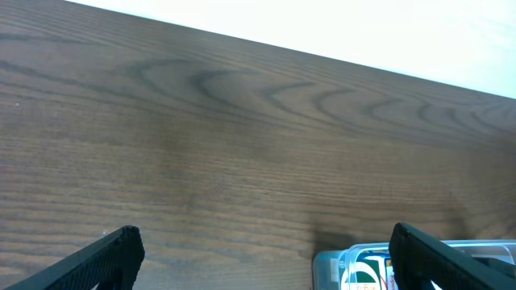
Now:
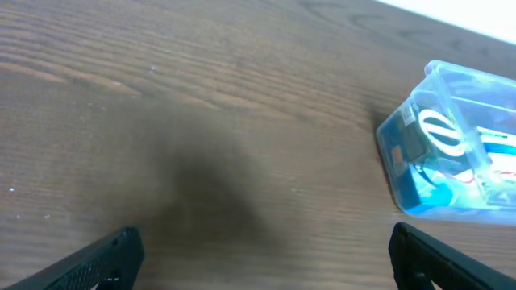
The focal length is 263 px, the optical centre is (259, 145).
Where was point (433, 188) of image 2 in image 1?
out of view
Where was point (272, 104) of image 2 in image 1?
[218, 249]
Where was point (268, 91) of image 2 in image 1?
[216, 233]
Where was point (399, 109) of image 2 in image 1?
[330, 259]
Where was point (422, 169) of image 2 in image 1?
out of view
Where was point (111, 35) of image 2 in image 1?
[62, 197]
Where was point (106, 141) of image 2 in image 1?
out of view
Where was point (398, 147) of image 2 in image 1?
out of view
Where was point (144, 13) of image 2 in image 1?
[94, 156]
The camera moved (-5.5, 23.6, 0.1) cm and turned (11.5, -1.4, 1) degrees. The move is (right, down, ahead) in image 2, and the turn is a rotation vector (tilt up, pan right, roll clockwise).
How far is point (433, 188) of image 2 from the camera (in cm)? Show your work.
Match in image 1: out of view, so can't triangulate
Depth ~ 24.4 cm
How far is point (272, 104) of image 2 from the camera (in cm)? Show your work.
Match in image 1: (218, 249)
Lens distortion: small
Corrected for the turn = (218, 249) rotated by (-11.5, 1.4, -1) degrees = (223, 317)
Disparity in y = 317 - 104 = 213 px
Pixels from centre = 317 - 145 = 172 px
Depth = (focal length * move down - pixels from centre * move ahead) / disparity = (263 * 23.6 - 172 * 0.1) / 213 = (6206.8 - 17.2) / 213 = 6189.6 / 213 = 29.1 cm
